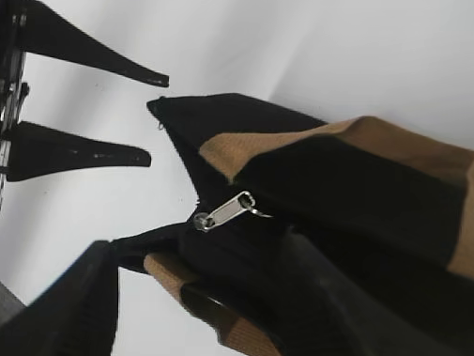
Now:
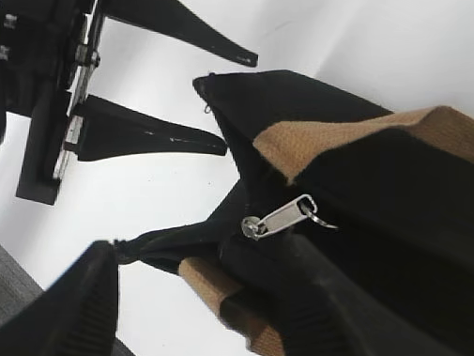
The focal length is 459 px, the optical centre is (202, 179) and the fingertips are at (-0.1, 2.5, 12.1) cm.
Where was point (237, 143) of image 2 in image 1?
[187, 152]
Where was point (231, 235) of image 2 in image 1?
[185, 230]
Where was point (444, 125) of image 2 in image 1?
[370, 132]
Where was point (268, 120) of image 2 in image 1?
[213, 133]
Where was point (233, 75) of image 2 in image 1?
[183, 98]
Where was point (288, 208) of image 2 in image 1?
[231, 203]
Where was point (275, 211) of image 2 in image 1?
[220, 207]
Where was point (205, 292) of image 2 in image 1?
[166, 281]
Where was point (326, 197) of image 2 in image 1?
[263, 194]
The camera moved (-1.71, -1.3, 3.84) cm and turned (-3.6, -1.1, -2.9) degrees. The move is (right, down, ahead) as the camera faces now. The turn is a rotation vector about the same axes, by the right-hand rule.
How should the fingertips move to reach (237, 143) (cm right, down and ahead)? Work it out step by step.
In image 1: (187, 152)
Lens distortion: small
Corrected for the turn = (187, 152) rotated by (3.6, 1.1, 2.9) degrees = (198, 122)
Shift in x = 198 - 237 = -39 px
Pixels from centre = 198 - 202 = -4 px
Depth = (focal length * move right - pixels from centre * move ahead) / shift = (459 * (-1.71) - (-4) * 3.84) / (-39) = (-784.89 - (-15.36)) / (-39) = -769.53 / (-39) = 19.7 cm
Right of the camera = (x - centre x) * depth / focal length = (237 - 202) * 19.7 / 459 = 1.5 cm
Down from the camera = (y - centre y) * depth / focal length = (143 - 179) * 19.7 / 459 = -1.5 cm
From the fingertips = (right, down, depth) - fingertips = (1.5, -1.5, 19.7) - (-0.1, 2.5, 12.1) = (1.6, -4.0, 7.6) cm
Between the fingers? no
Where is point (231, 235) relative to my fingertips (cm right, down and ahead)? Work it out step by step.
In image 1: (185, 230)
Lens distortion: small
Corrected for the turn = (185, 230) rotated by (3.6, 1.1, 2.9) degrees = (192, 200)
Shift in x = 192 - 231 = -39 px
Pixels from centre = 192 - 202 = -10 px
Depth = (focal length * move right - pixels from centre * move ahead) / shift = (459 * (-1.71) - (-10) * 3.84) / (-39) = (-784.89 - (-38.4)) / (-39) = -746.49 / (-39) = 19.1 cm
Right of the camera = (x - centre x) * depth / focal length = (231 - 202) * 19.1 / 459 = 1.2 cm
Down from the camera = (y - centre y) * depth / focal length = (235 - 179) * 19.1 / 459 = 2.3 cm
From the fingertips = (right, down, depth) - fingertips = (1.2, 2.3, 19.1) - (-0.1, 2.5, 12.1) = (1.3, -0.2, 7.0) cm
Between the fingers? no
